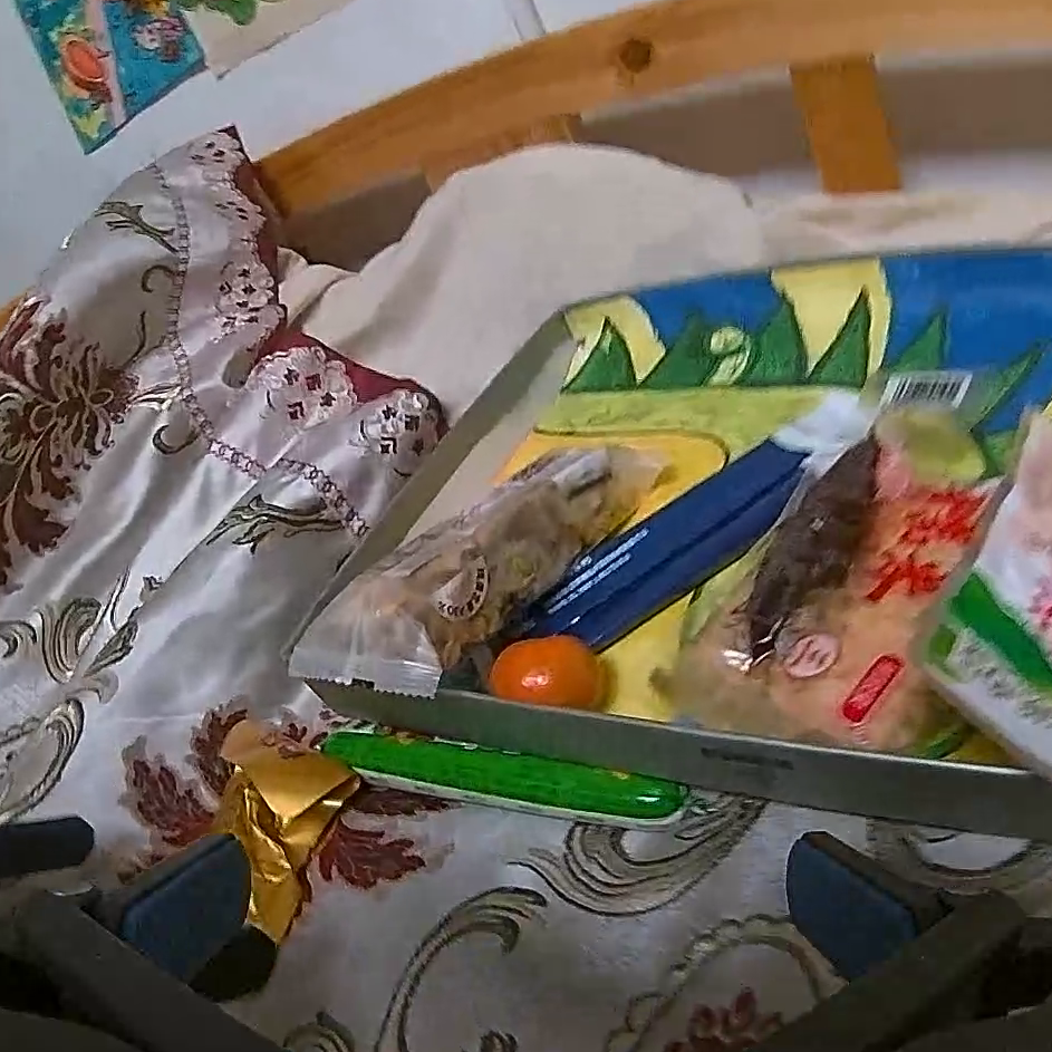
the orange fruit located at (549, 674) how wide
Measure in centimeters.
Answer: 2.1 cm
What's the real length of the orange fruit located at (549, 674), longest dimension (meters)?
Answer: 0.035 m
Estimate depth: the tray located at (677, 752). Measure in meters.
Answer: 0.210 m
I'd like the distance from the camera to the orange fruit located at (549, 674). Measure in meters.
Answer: 0.242 m
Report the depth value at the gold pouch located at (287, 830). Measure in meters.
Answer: 0.277 m
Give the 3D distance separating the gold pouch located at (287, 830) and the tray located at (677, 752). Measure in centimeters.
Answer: 14.3 cm
